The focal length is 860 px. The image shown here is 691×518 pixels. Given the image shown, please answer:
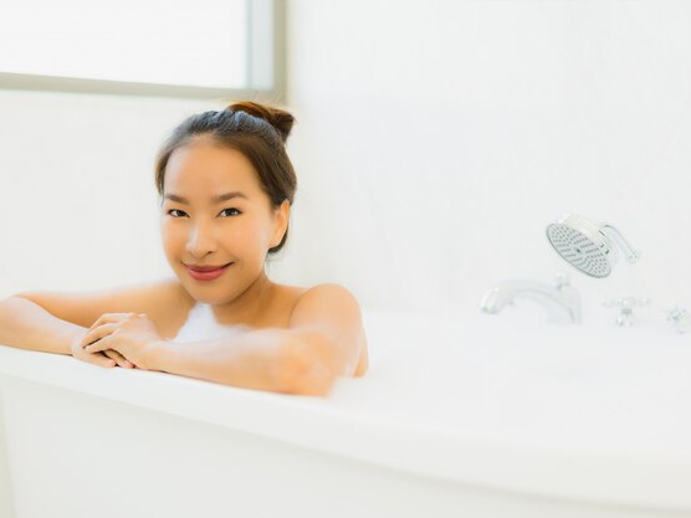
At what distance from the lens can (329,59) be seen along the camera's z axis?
215cm

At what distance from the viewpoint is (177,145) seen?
1281mm

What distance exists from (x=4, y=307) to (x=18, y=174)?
477 millimetres

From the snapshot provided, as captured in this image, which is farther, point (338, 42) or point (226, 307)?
point (338, 42)

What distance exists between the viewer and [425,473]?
0.82 m

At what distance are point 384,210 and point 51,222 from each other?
2.45 feet

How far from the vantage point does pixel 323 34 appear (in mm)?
2171

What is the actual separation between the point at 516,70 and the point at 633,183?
1.11 feet

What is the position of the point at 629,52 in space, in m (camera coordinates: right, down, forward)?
(0.52, -0.38, 1.59)

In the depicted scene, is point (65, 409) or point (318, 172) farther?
point (318, 172)

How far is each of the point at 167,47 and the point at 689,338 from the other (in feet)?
4.42

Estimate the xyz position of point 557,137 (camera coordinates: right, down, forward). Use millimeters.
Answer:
(413, -237, 1687)

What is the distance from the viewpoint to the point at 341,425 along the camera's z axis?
867 mm

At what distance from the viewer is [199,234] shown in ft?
3.90

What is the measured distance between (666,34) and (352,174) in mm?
811

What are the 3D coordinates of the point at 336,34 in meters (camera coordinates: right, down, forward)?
(-0.02, -0.56, 2.13)

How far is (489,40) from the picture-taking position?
1.79 m

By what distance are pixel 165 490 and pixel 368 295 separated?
1.02m

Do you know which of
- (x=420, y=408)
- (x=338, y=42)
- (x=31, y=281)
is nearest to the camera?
(x=420, y=408)

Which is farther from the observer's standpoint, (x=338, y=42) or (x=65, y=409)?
(x=338, y=42)

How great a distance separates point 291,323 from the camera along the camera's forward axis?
122 centimetres

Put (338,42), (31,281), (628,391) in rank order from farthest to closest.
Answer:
(338,42)
(31,281)
(628,391)

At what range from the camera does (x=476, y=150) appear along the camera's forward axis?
182 centimetres
